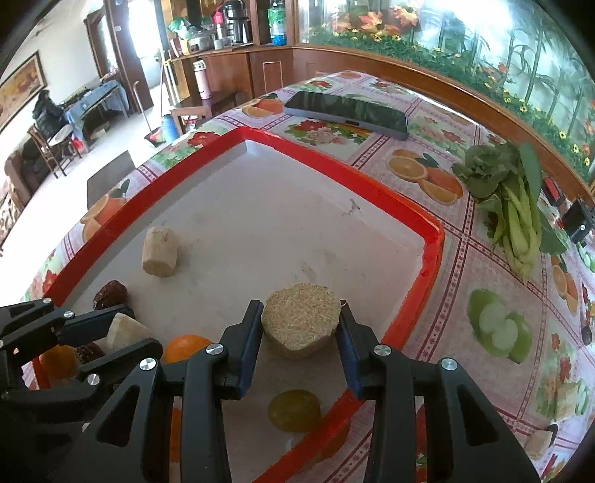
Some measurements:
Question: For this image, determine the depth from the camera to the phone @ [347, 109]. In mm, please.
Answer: ~253 mm

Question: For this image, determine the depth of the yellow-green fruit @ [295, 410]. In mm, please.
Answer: ~85 mm

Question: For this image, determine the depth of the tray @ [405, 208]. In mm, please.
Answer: ~138 mm

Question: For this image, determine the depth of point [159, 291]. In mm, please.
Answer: ~135 mm

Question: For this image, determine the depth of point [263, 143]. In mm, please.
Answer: ~192 mm

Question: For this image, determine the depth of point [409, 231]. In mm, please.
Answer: ~146 mm

